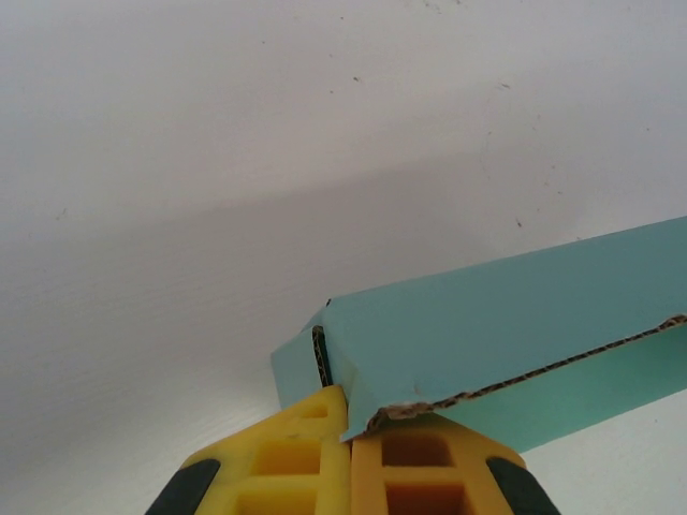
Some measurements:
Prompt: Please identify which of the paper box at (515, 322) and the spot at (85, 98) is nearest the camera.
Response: paper box at (515, 322)

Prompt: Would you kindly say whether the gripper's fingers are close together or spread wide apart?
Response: The fingers are close together, with their tips almost touching.

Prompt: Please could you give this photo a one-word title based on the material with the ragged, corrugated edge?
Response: Cardboard

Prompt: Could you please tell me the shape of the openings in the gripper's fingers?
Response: Roughly rectangular

